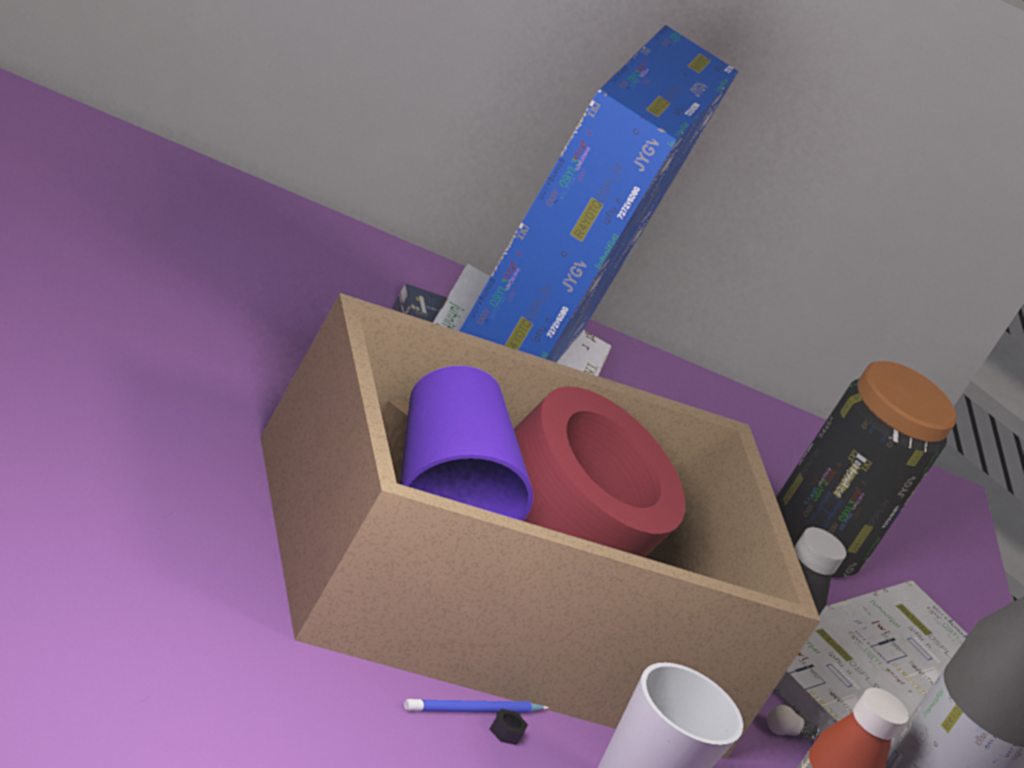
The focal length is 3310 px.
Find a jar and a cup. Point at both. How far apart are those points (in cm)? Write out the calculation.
Jar: at (868, 459), depth ≈ 226.9 cm
Cup: at (465, 443), depth ≈ 195.7 cm
Offset in the image plane ≈ 27.2 cm
Depth offset = 226.9 − 195.7 = 31.2 cm
Total distance = √(offset in the image plane² + depth offset²) = √(27.2² + 31.2²) = 41.4 cm
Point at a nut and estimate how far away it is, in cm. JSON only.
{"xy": [508, 726], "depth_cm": 198.0}
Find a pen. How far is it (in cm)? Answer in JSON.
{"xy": [470, 706], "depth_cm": 198.6}
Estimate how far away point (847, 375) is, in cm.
268.4
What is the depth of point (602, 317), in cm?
265.1
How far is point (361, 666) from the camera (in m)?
1.976
